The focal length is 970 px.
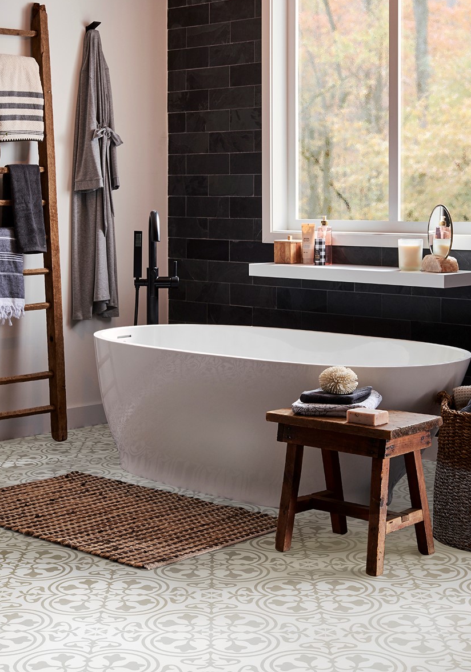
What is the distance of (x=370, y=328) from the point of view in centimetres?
502

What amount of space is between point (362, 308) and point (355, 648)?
8.65 feet

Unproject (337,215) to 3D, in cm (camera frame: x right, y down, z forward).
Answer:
(56, -66, 531)

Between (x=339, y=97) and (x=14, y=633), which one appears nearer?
(x=14, y=633)

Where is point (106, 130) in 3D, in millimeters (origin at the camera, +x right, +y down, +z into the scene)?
(-728, -1154, 5481)

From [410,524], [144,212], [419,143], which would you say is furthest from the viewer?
[144,212]

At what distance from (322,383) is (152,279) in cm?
170

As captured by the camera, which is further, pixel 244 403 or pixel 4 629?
pixel 244 403

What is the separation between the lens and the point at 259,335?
16.5ft

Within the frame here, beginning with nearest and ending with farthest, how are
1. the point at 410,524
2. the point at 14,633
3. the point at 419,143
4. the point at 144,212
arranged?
the point at 14,633 < the point at 410,524 < the point at 419,143 < the point at 144,212

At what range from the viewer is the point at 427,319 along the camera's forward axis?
476cm

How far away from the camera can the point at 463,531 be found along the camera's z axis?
11.3ft

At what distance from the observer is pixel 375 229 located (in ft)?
16.7

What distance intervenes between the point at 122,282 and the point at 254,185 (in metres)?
1.00

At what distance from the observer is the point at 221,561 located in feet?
11.0

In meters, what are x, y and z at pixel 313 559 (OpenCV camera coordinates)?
(0.27, 0.77, 3.36)

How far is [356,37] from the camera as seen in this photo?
5.14m

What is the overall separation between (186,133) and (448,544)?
3.28 meters

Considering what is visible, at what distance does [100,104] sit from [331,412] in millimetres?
2909

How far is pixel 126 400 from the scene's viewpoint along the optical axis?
4260mm

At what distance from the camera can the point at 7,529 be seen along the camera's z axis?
12.2 feet

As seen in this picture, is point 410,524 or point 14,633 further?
point 410,524

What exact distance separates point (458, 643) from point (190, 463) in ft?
5.63
